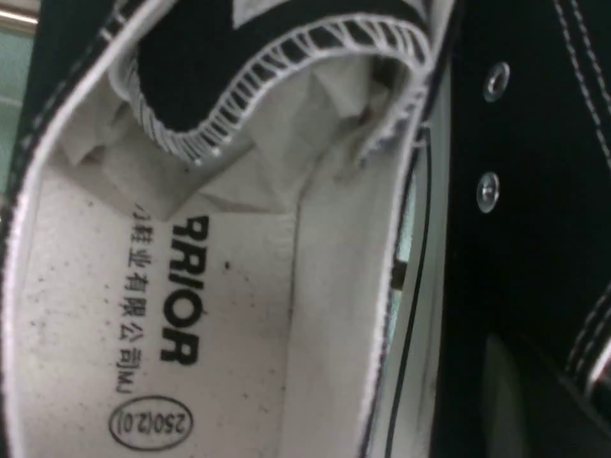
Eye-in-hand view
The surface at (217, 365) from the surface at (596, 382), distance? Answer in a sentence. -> Between the surface at (217, 365) and the surface at (596, 382), the distance is 7.5 cm.
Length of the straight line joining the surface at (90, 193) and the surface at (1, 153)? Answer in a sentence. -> The direct distance between the surface at (90, 193) and the surface at (1, 153) works out to 11.2 cm.
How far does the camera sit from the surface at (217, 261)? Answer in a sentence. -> The surface at (217, 261) lies at roughly 13.3 cm from the camera.
